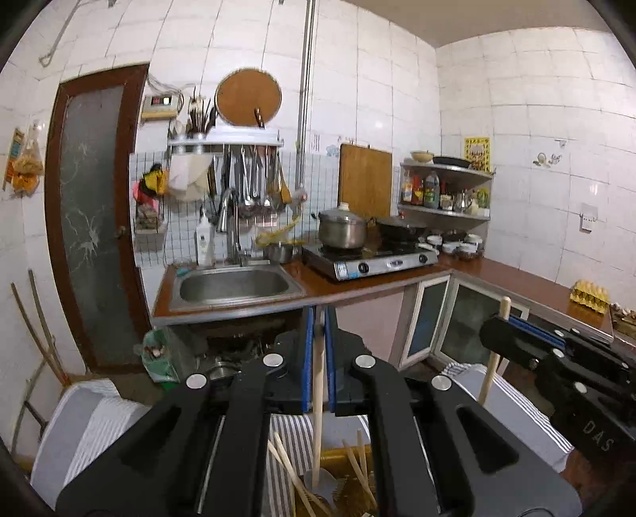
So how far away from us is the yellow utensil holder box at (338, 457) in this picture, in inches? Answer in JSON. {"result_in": 6.9}
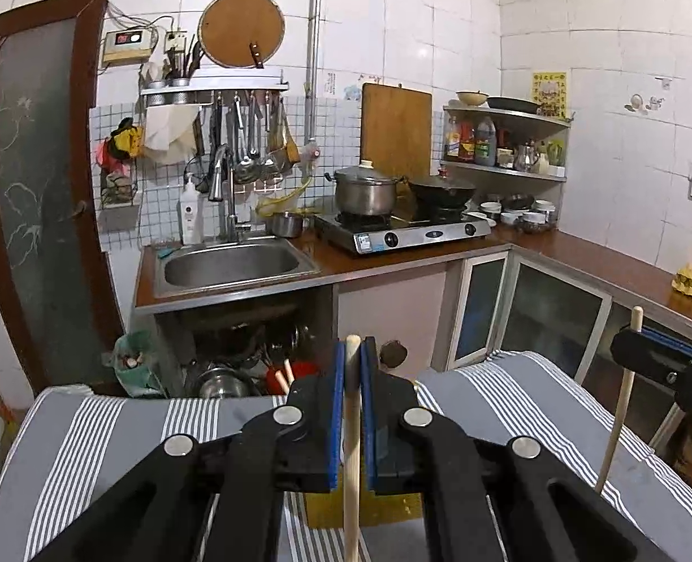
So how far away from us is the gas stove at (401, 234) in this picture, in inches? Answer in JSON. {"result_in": 48.1}
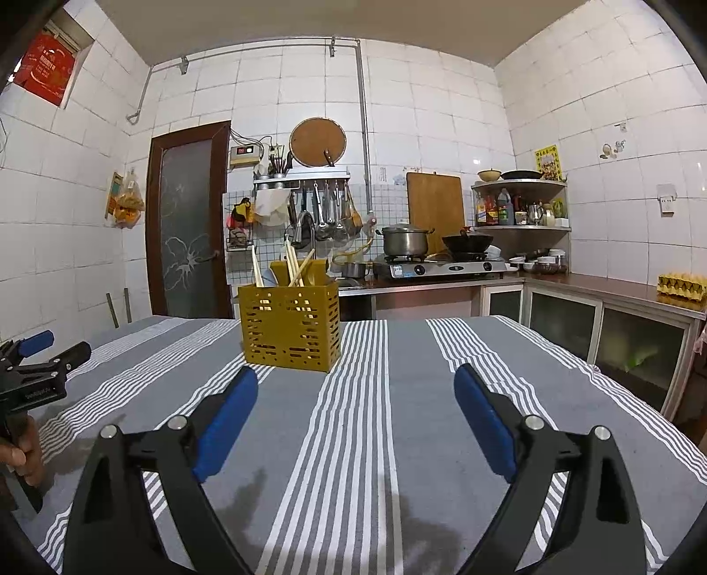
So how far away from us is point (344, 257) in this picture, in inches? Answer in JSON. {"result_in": 64.3}
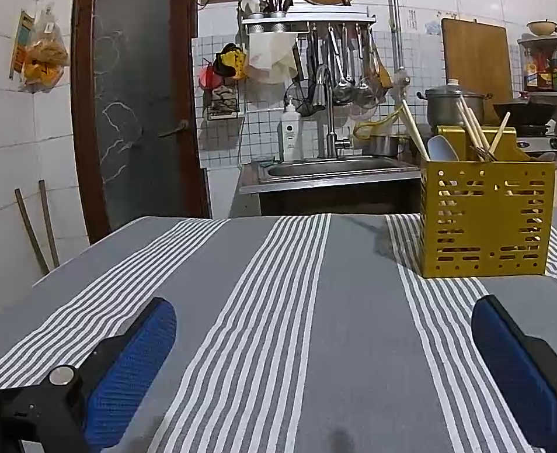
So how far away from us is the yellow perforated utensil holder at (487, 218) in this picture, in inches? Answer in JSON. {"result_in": 12.9}
